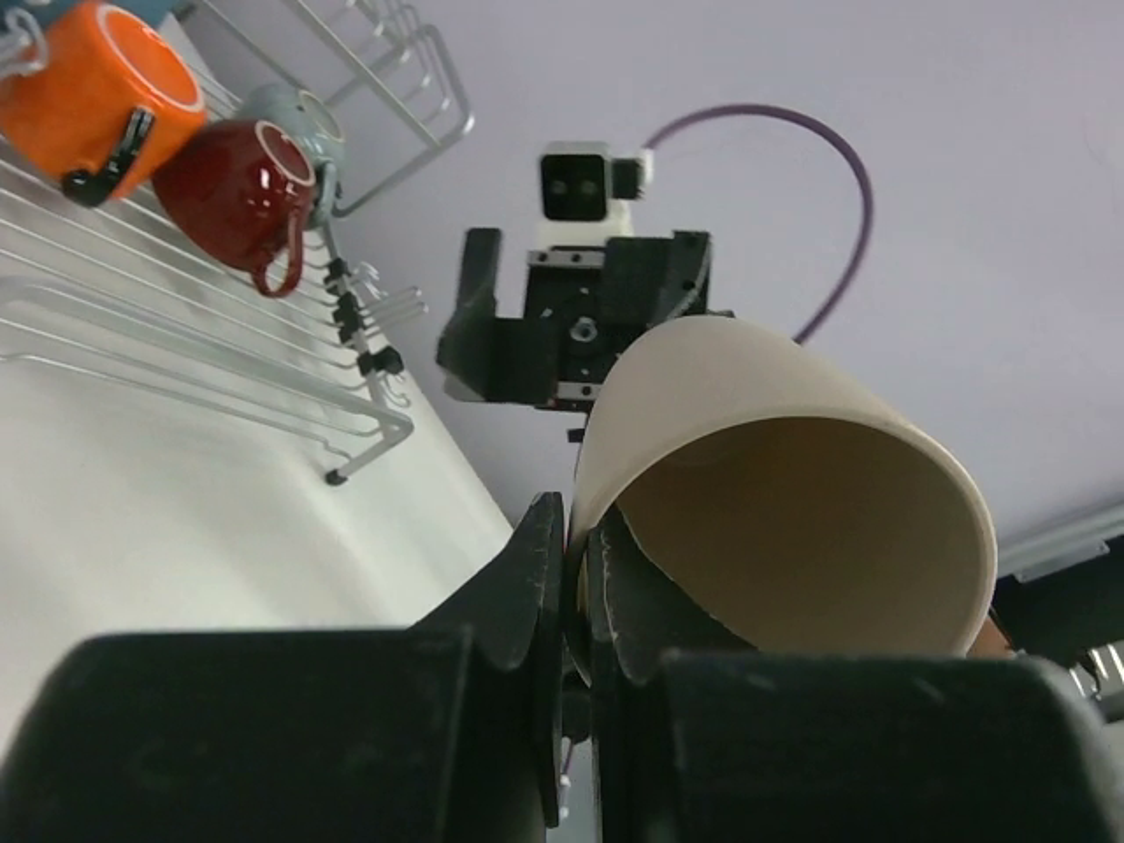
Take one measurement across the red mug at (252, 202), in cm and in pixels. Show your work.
True size ≈ 10.8 cm
Edge pixels: (205, 250), (302, 153)
Apparent size = √((302 − 205)² + (250 − 153)²) = 137 px
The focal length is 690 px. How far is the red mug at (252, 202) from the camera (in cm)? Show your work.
Depth = focal length × true size ÷ apparent size = 690 × 10.8 ÷ 137 = 54.4 cm
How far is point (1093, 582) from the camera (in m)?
0.888
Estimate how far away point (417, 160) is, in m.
0.636
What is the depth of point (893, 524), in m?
0.145
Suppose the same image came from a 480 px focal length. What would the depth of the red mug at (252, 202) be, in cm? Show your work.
Depth = focal length × true size ÷ apparent size = 480 × 10.8 ÷ 137 = 37.8 cm
